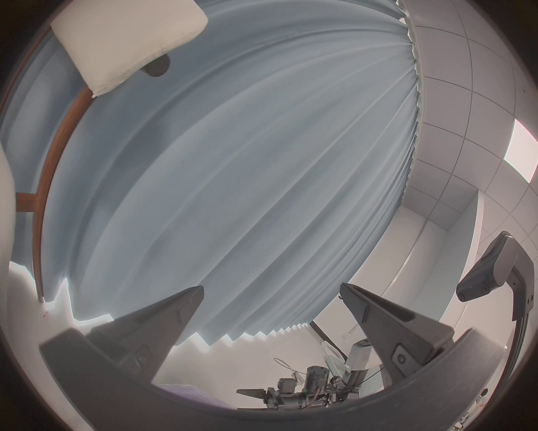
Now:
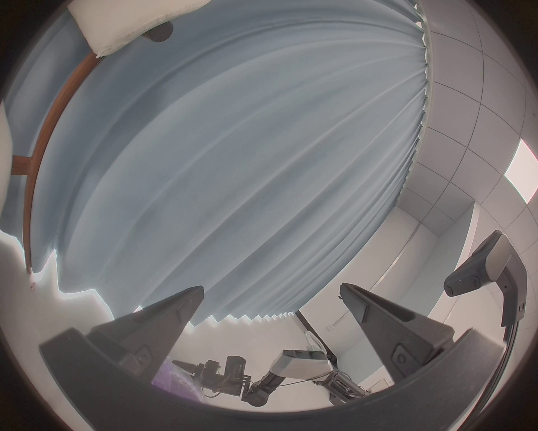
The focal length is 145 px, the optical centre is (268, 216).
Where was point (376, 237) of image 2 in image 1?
[384, 240]
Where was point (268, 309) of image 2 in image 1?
[283, 323]
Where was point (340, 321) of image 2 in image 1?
[355, 328]
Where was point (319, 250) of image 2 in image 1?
[329, 260]
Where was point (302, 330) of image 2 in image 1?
[318, 341]
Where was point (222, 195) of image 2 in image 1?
[233, 220]
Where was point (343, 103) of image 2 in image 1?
[340, 116]
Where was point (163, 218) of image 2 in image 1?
[175, 246]
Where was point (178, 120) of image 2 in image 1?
[184, 152]
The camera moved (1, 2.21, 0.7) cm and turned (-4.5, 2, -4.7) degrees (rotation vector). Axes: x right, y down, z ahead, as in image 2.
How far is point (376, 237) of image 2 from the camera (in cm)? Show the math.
Same point in image 1: (384, 240)
Lens distortion: too large to triangulate
Estimated depth ≈ 208.5 cm
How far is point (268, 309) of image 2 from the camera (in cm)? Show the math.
Same point in image 1: (283, 323)
Lens distortion: too large to triangulate
Estimated depth ≈ 113.2 cm
